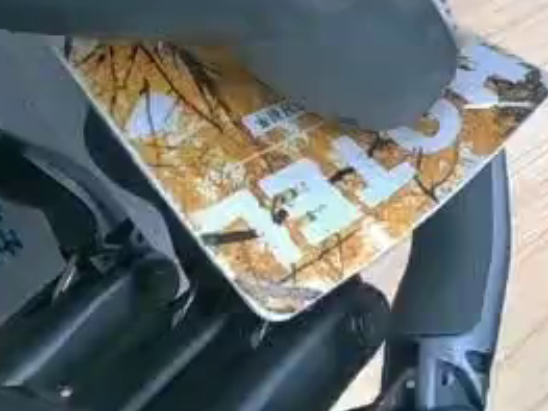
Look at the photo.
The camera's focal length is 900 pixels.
Pixel (465,122) from pixel (219,213), distance? (in mm) Digits only.
Answer:
41
How far does pixel (528,349) sit from pixel (340,144)? (in mm) Digits only.
Answer:
154
I want to know how far pixel (44,278) is from pixel (317,140). (in mm) Digits only.
Answer:
77
What's the extra depth of pixel (44,278) beyond pixel (340,144)? (in mm) Digits only.
Answer:
54
Of pixel (317,140) and pixel (528,349), which is a longer way from the camera?
Answer:
pixel (528,349)
So is pixel (190,180) further from the camera than 300 mm, would you say?
Answer:
No
Compute the depth of pixel (465,122) in camera coordinates. (in mm) Digits only.
Answer:
134
How much distance separates the camera from pixel (219,213)? (in mm) Digits only.
Answer:
117
